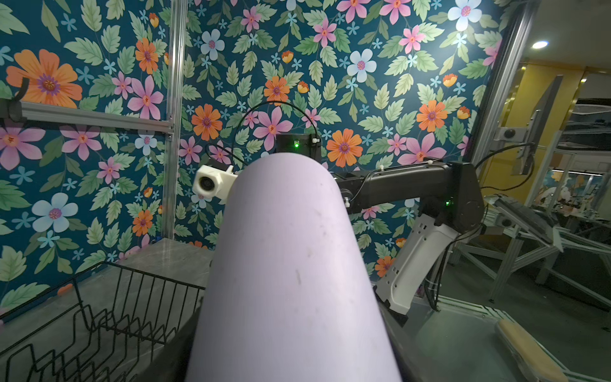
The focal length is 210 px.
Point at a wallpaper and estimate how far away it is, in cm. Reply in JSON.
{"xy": [382, 68], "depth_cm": 66.3}
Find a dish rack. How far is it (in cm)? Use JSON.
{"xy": [113, 321], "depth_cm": 46.6}
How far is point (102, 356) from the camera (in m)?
0.397
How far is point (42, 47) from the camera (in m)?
0.413
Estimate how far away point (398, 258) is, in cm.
45.5
